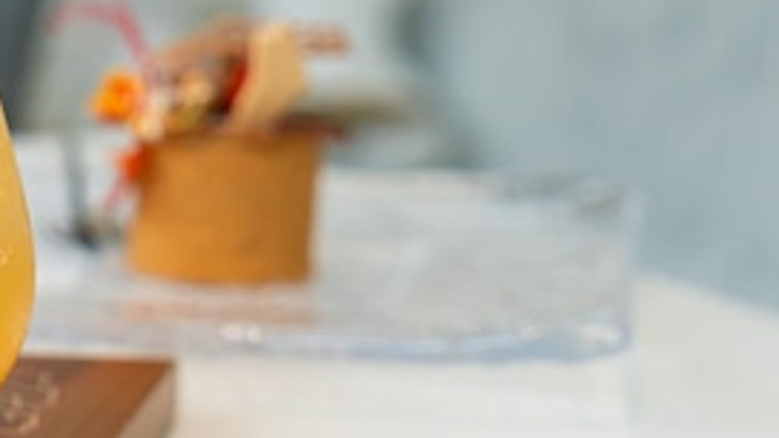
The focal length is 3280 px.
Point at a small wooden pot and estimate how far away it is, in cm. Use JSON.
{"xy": [227, 207], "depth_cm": 92.1}
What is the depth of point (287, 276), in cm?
93.4
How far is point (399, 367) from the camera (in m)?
0.855
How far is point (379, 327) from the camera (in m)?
0.868
